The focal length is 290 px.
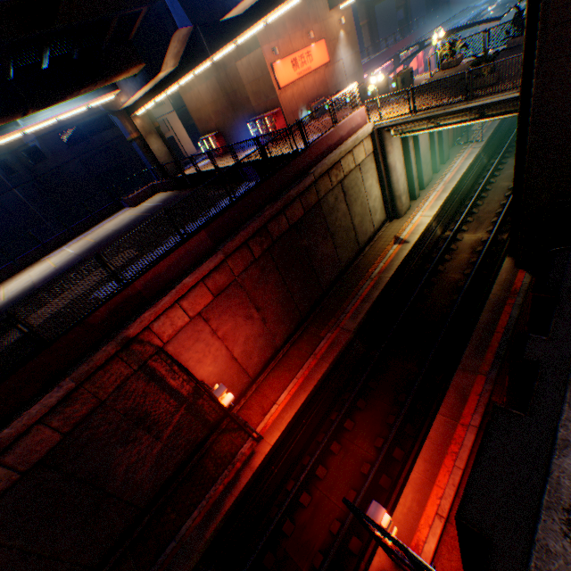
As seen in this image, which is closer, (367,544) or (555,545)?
(555,545)

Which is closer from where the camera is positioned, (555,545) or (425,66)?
(555,545)

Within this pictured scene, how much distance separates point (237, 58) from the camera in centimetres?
2125

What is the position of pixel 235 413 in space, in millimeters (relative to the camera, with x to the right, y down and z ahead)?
(-2164, 5595, 12477)

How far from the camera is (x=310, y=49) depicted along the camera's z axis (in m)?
22.5

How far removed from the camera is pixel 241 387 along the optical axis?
42.2 feet

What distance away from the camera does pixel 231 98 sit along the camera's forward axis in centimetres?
2419

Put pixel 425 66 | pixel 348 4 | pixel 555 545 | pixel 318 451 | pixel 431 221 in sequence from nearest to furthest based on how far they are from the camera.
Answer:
pixel 555 545 < pixel 318 451 < pixel 431 221 < pixel 348 4 < pixel 425 66

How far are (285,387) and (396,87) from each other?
19.6 meters

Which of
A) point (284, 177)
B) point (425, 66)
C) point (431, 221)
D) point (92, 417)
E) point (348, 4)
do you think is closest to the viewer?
point (92, 417)

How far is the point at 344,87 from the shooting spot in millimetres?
26297

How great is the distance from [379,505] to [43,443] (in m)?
8.95

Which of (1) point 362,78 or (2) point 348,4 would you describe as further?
(1) point 362,78

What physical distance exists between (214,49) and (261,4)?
14.1ft

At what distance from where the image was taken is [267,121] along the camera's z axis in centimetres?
2245

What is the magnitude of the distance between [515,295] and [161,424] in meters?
14.8

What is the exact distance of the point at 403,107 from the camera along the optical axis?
1616 cm

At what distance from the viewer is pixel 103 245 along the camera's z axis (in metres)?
19.0

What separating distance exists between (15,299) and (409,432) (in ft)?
73.1

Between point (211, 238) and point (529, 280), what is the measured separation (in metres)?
13.1

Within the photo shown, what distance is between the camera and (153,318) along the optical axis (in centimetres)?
937

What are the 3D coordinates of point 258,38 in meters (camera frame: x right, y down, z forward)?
(-1.85, -16.73, 19.36)

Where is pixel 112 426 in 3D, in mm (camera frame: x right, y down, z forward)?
(-5589, 4549, 9242)
